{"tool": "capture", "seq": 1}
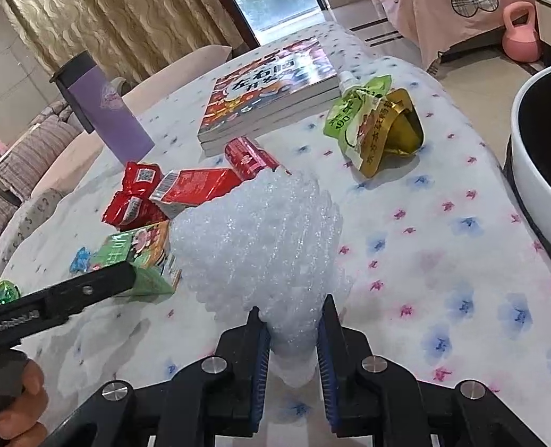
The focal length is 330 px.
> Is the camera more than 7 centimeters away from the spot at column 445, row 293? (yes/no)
Yes
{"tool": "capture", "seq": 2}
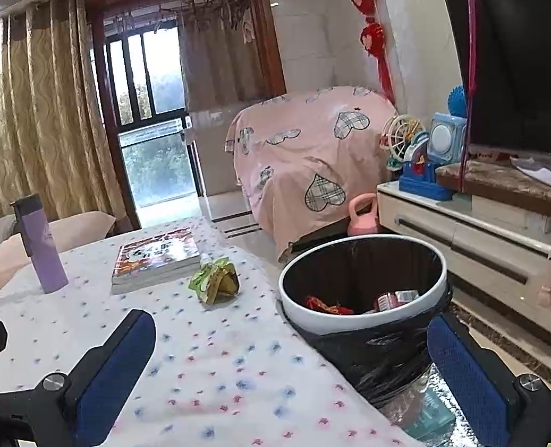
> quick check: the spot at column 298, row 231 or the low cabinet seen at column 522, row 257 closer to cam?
The low cabinet seen at column 522, row 257
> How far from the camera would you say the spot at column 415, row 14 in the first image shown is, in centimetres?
99.0 centimeters
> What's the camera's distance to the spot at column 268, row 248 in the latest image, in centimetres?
188.9 centimeters
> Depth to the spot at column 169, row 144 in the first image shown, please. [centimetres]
44.1 centimeters
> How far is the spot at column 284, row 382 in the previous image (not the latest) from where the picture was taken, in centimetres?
13.3 centimeters
